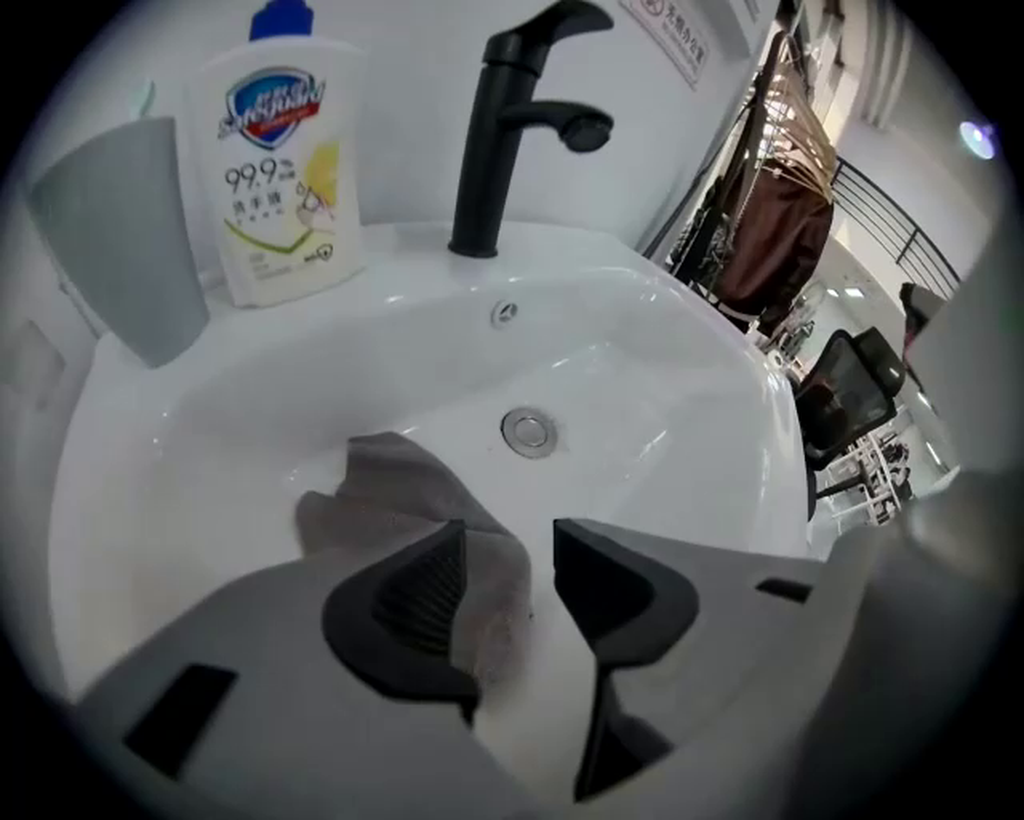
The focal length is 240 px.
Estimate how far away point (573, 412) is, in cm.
27.3
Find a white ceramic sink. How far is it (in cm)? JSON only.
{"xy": [688, 399], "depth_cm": 29.6}
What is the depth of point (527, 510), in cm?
19.5
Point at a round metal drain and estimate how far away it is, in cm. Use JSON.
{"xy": [528, 430], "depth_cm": 24.5}
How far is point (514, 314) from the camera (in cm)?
20.6
